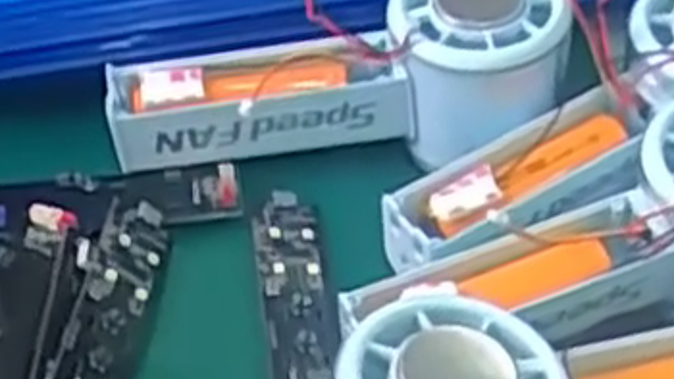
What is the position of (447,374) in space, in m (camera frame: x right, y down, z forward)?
(0.027, 0.045, 0.312)

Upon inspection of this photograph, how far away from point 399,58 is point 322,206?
0.06 m

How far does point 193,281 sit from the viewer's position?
40.1 cm

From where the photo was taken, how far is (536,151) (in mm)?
402

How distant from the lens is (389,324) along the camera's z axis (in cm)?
31.5

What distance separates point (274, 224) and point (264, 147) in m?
0.03

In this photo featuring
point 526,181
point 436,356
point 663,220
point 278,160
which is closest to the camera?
point 436,356

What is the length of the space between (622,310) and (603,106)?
7.4 centimetres

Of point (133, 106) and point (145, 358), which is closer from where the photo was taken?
point (145, 358)

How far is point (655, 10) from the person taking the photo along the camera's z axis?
41.4 centimetres

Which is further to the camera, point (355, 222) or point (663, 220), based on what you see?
point (355, 222)

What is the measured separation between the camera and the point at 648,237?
37.3cm

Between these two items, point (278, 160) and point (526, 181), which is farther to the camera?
point (278, 160)

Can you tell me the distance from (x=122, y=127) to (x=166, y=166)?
21mm

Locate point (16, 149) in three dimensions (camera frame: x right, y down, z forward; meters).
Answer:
(-0.107, -0.013, 0.431)

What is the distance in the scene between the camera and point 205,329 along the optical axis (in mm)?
386

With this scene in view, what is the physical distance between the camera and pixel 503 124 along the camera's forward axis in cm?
40.7

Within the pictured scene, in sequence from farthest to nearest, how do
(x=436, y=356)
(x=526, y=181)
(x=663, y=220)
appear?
(x=526, y=181) → (x=663, y=220) → (x=436, y=356)

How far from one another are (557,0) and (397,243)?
0.09 metres

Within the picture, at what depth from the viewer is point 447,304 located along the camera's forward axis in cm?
32.4

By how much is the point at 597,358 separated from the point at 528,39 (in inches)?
4.21

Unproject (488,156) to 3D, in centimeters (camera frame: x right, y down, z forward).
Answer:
(4.8, -1.0, 40.4)

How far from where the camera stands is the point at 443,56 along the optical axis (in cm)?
40.3
